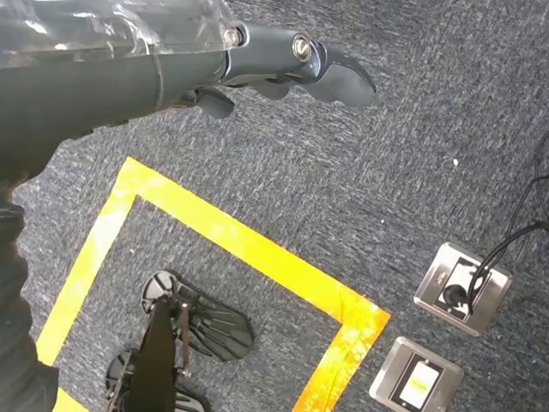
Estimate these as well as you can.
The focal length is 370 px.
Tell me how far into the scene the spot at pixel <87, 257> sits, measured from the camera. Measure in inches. 29.1
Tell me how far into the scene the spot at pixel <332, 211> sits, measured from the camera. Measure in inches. 24.2
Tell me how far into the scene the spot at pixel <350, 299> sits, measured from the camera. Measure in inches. 23.6
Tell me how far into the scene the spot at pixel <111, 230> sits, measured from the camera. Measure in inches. 28.6
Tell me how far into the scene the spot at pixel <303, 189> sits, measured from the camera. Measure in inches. 24.8
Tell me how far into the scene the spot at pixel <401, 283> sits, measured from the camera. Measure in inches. 22.9
